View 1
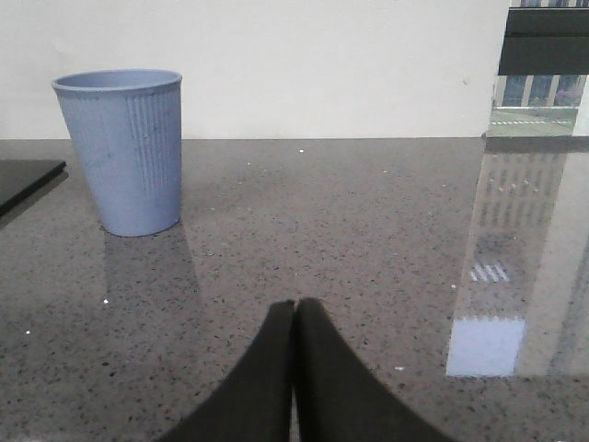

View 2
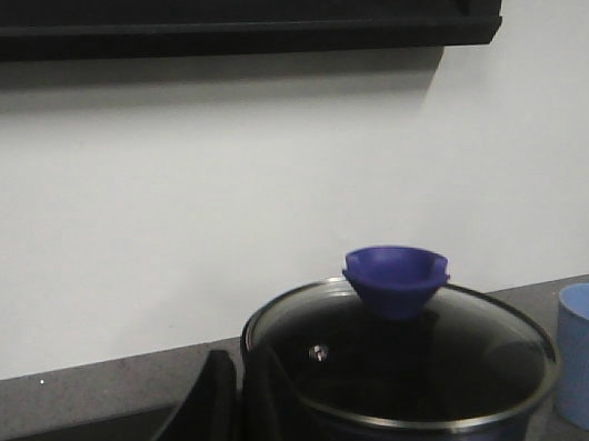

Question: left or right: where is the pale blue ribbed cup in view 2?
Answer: Right

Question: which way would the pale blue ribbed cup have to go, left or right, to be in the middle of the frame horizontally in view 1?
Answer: Right

